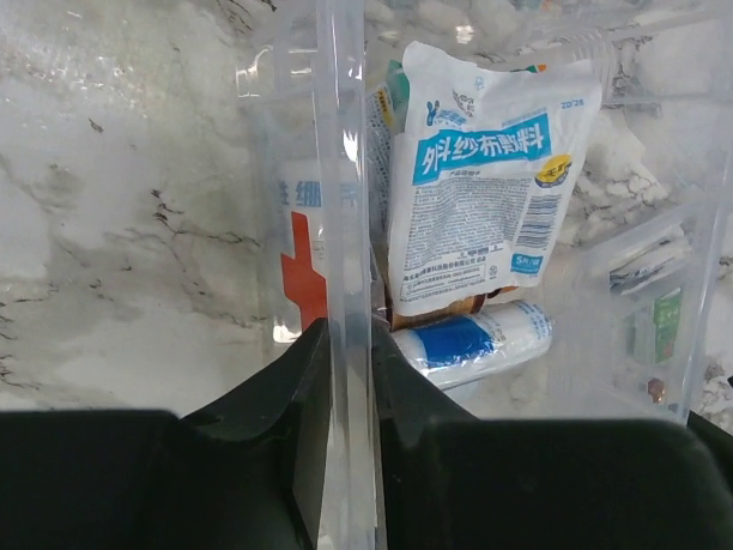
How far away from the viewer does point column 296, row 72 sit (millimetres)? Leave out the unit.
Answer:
209
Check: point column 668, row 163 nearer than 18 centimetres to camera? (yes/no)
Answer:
No
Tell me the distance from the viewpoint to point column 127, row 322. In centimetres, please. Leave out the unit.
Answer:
20.8
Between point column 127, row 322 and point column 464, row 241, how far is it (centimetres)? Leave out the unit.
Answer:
15.3
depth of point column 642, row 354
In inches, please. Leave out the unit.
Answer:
15.3
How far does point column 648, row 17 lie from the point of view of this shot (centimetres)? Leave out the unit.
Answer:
30.6
